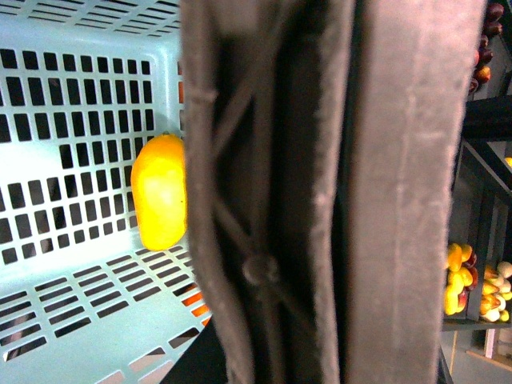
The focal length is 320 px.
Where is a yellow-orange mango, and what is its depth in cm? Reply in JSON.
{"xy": [161, 202], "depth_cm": 28.4}
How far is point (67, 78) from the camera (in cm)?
25.8
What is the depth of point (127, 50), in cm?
28.1
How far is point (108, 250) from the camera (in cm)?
31.6
